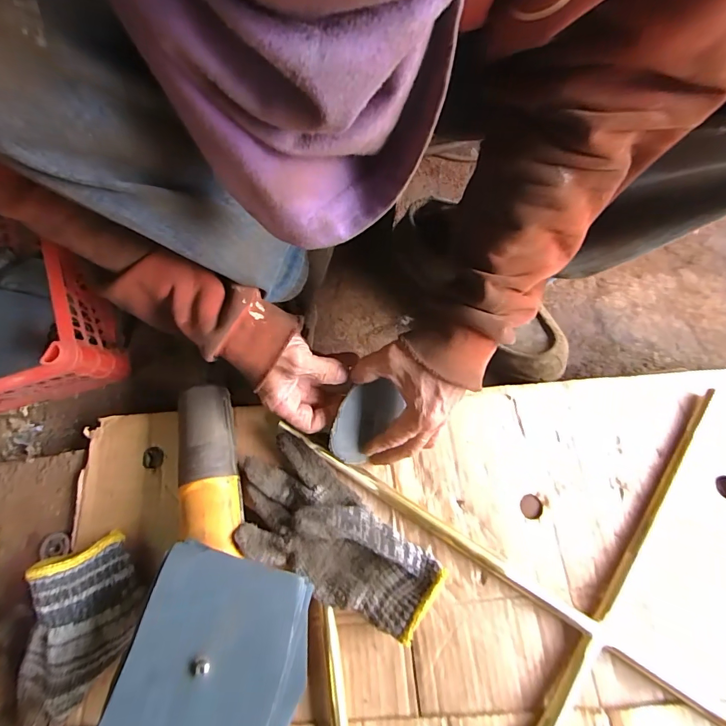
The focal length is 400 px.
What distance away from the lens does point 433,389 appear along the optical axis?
1.187ft

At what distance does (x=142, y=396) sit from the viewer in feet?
1.65

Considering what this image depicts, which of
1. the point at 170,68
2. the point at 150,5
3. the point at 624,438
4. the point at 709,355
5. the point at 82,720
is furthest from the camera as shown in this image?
the point at 709,355

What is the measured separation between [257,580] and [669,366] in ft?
1.85

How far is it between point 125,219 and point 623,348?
1.993ft

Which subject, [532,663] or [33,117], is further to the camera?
[532,663]

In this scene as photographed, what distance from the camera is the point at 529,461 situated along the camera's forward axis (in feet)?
1.53

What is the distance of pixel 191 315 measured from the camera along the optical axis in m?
0.34

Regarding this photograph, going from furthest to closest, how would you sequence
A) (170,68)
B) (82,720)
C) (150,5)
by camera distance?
(82,720), (170,68), (150,5)

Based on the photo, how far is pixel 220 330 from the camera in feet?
1.11

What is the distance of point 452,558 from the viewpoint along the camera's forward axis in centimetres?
43.1

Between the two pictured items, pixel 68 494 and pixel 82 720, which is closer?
pixel 82 720

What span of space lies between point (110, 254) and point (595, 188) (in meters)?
0.37

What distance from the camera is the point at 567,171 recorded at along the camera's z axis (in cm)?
27.1

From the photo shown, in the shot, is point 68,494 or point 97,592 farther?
point 68,494

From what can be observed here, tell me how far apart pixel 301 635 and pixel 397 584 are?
0.361 feet

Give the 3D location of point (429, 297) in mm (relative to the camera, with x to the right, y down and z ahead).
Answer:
(83, -87, 515)

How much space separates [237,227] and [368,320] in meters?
0.29

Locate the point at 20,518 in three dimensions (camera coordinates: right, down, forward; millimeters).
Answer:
(-364, 163, 420)

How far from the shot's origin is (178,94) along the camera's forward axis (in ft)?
0.48

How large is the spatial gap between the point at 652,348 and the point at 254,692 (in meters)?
0.61

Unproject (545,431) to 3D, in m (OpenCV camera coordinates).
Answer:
(0.209, 0.077, 0.480)

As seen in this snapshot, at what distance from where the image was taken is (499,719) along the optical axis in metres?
0.39
